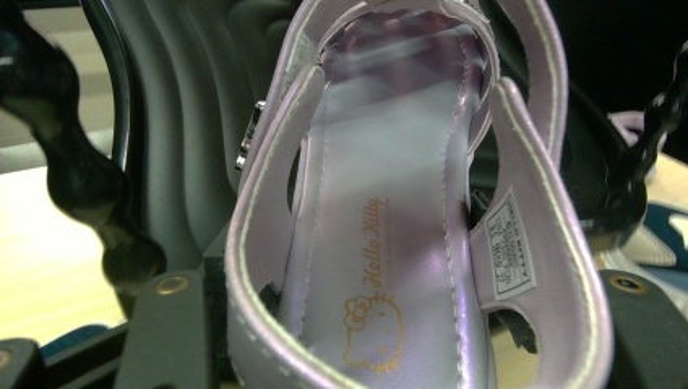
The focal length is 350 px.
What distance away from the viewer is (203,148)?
17.5 centimetres

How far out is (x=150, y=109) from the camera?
178mm

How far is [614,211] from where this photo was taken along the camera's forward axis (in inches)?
7.45

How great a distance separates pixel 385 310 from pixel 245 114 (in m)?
0.140

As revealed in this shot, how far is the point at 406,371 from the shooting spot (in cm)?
7.4

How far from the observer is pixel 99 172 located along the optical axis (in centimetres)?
8.5

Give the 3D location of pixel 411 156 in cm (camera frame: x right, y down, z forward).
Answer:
(2.0, -1.1, 10.3)

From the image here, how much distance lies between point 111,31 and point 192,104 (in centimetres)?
6.1

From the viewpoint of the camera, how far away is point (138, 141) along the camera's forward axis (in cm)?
16.7

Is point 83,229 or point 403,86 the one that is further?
point 83,229

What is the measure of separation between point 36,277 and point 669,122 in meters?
0.434

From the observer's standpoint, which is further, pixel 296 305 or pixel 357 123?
pixel 357 123

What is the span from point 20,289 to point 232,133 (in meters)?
0.231

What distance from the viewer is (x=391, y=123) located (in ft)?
0.365

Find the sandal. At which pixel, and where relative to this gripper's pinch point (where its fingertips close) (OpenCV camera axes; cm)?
(390, 243), offset (0.2, 0.5, -2.4)

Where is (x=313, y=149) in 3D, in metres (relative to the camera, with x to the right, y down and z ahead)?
(-0.009, -0.014, 0.109)

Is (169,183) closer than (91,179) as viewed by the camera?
No

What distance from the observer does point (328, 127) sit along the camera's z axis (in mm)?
113
